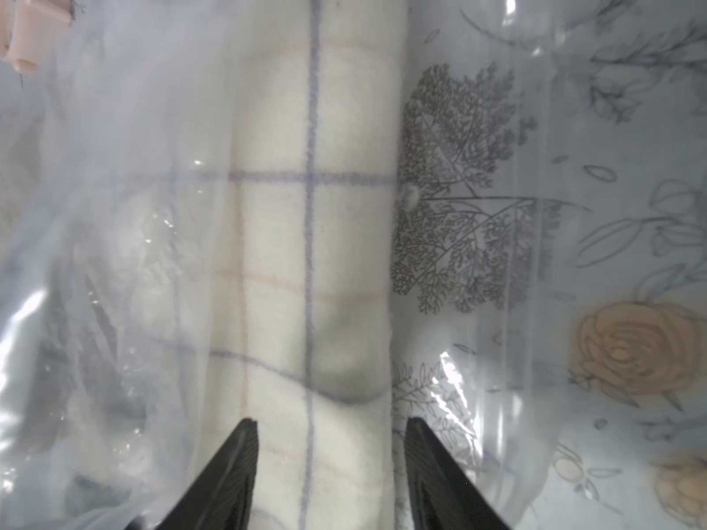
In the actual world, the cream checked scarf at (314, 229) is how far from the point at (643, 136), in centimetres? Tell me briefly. Straight line: 10.0 cm.
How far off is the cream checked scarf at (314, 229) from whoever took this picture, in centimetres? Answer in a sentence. The camera is 9.8 cm from the cream checked scarf at (314, 229).
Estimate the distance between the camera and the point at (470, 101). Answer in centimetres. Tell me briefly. Approximately 11.3 cm.
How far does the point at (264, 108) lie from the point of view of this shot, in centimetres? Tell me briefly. Somewhere near 9.4 cm.
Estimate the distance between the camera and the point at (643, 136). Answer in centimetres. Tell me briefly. Approximately 9.3 cm.
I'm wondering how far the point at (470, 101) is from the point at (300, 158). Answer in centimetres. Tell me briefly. Around 6.8 cm, point to point.
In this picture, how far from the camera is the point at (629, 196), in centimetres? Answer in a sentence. It's 9.5 cm away.
